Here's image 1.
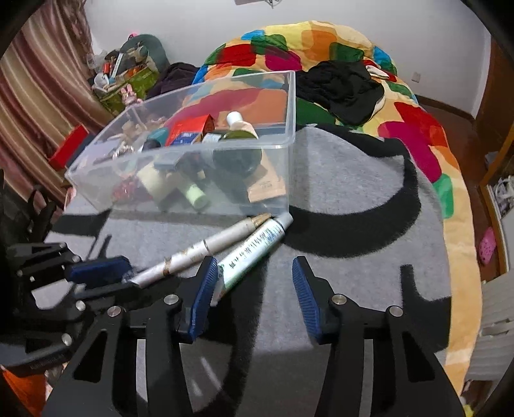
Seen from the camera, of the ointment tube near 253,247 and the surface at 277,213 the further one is the surface at 277,213.
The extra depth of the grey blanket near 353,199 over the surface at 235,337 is 0.04 meters.
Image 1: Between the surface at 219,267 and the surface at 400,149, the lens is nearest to the surface at 219,267.
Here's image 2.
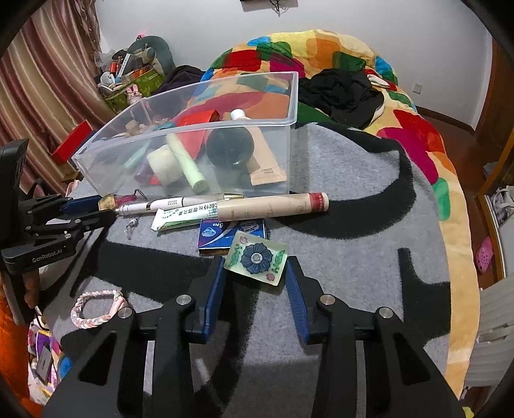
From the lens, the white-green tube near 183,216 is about 0.15 meters away.
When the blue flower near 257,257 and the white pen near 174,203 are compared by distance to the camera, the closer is the blue flower.
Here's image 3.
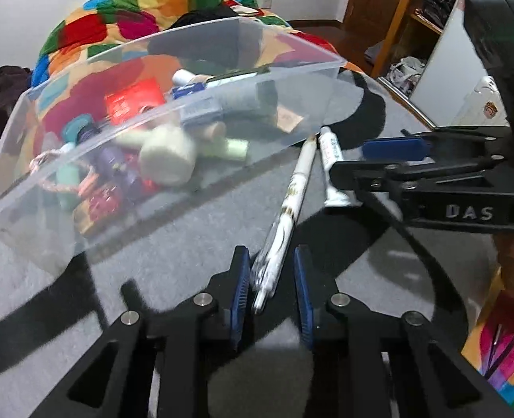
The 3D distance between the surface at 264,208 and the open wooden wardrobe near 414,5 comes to 1.49 meters.
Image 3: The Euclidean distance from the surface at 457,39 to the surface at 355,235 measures 1.31 meters.
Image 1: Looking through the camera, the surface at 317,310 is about 0.07 meters away.
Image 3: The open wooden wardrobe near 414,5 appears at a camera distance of 0.76 meters.
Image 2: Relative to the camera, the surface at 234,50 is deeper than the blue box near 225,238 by 0.47 meters.
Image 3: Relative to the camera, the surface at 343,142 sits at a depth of 0.20 meters.
